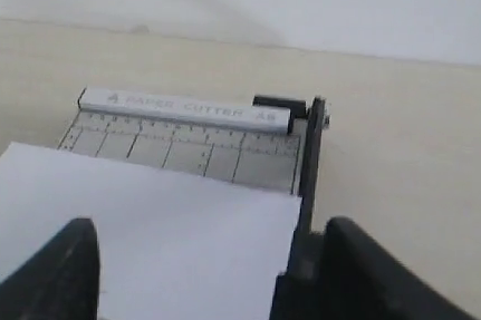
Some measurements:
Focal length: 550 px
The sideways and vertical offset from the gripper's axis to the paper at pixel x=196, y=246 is 0.007 m to the left and 0.122 m down.
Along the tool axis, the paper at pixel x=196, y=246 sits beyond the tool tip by 0.181 m.
